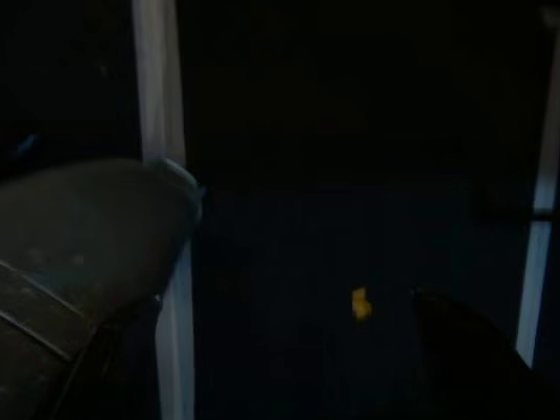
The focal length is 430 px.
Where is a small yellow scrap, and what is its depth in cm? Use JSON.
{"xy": [358, 302], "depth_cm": 70.5}
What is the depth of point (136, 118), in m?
0.588
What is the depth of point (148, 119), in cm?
59.0
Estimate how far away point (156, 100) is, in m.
0.587
